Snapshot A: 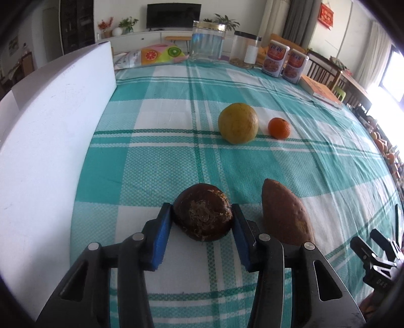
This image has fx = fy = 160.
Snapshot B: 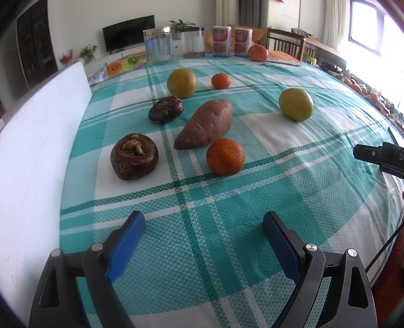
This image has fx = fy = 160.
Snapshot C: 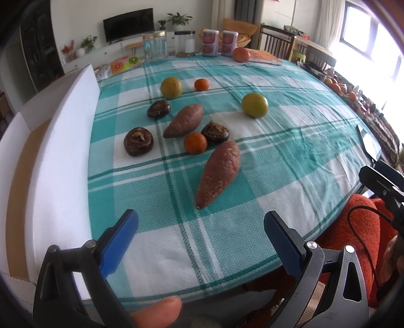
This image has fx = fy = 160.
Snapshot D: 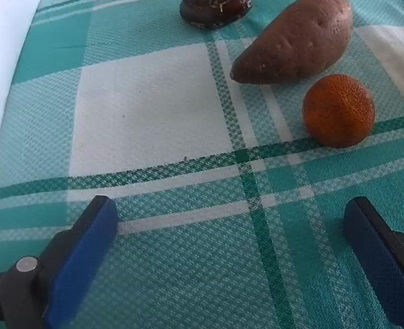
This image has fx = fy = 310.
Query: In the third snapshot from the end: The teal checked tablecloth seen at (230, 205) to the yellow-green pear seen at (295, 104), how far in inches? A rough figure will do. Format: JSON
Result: {"answer_in": 6}
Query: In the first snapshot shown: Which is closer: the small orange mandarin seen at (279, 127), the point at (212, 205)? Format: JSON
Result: {"answer": "point at (212, 205)"}
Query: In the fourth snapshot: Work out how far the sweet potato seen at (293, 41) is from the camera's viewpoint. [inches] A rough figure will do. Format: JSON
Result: {"answer_in": 5}
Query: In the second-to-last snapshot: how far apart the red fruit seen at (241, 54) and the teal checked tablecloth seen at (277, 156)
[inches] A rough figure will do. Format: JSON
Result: {"answer_in": 19}
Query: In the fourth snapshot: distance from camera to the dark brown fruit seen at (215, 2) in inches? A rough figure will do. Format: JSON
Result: {"answer_in": 6}
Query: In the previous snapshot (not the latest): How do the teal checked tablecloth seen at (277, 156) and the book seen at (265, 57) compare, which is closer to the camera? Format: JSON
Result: {"answer": "teal checked tablecloth"}
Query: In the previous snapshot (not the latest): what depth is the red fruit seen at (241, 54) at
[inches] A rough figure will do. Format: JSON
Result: {"answer_in": 18}
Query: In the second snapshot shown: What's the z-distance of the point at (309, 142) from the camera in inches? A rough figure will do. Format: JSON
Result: {"answer_in": 7}
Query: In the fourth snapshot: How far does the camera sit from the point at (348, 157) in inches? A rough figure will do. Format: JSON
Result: {"answer_in": 5}
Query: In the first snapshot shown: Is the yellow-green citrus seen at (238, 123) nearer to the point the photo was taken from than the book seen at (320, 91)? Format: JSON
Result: {"answer": true}
